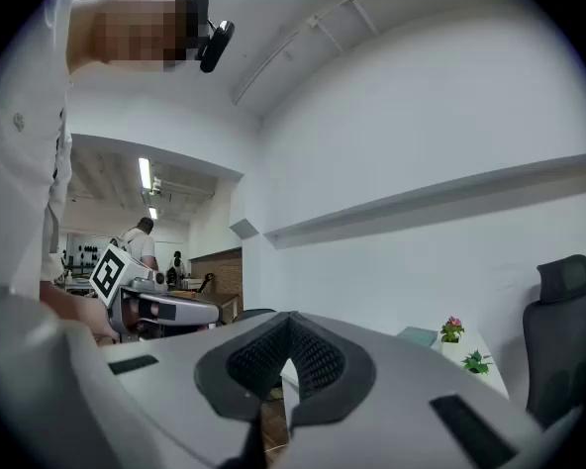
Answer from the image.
How long would a straight line from the point at (231,277) to the point at (374,312) be?
A) 1282mm
B) 2149mm

B

Could you estimate how far the point at (171,165) is from the camera?
A) 1268mm
B) 2347mm
C) 8040mm
D) 4344mm

B

Tell me whether the point at (361,120) is closer to the camera than the point at (279,153).
A) No
B) Yes

B

Checking: how far is the point at (374,312) from my camera right now?
A) 454mm
B) 761mm

B

Can you measure the point at (388,183) to the point at (279,153)?
A) 2292mm
B) 11074mm
C) 5038mm
D) 1043mm

D

